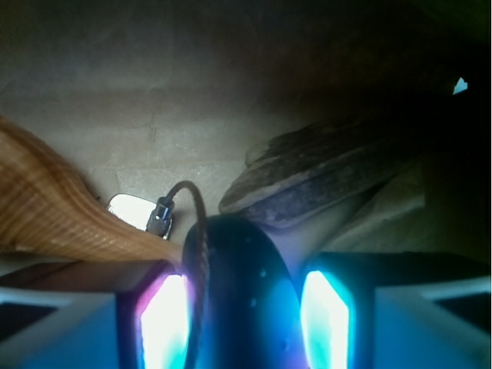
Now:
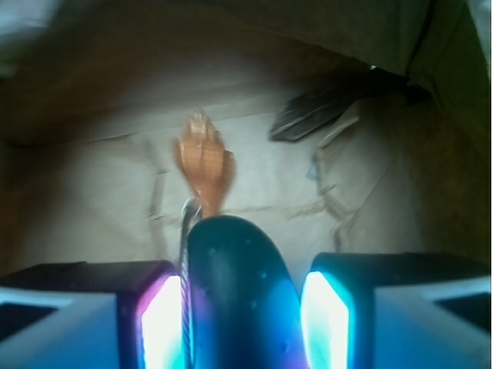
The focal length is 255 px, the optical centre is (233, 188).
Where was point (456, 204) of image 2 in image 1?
out of view
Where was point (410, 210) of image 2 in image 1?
out of view
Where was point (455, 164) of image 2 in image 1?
out of view
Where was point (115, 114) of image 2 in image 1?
out of view
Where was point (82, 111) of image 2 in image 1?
out of view
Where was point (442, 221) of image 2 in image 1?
out of view
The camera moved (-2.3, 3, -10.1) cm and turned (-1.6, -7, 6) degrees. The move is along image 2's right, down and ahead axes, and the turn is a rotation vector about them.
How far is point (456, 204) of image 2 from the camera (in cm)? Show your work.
Same point in image 1: out of view, so can't triangulate
Depth ≈ 13.3 cm
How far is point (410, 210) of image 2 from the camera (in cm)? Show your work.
Same point in image 1: out of view, so can't triangulate
Depth ≈ 15.0 cm
